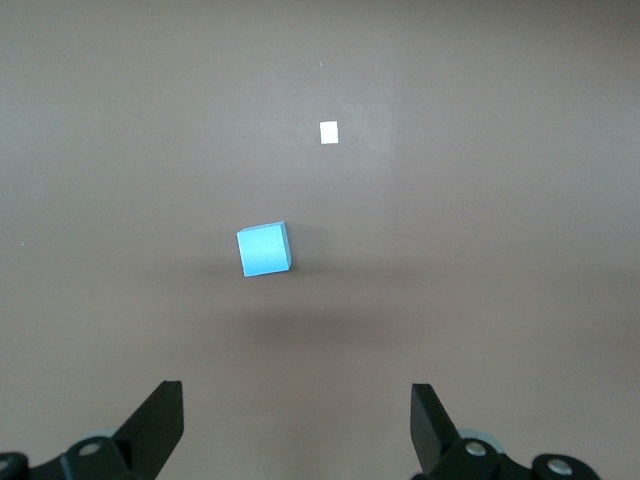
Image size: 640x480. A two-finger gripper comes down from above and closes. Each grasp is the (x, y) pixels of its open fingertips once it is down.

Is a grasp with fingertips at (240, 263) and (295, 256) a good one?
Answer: Yes

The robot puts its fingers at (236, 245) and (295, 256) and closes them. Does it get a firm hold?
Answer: Yes

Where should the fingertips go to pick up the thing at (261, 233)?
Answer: [[236, 252], [294, 242]]

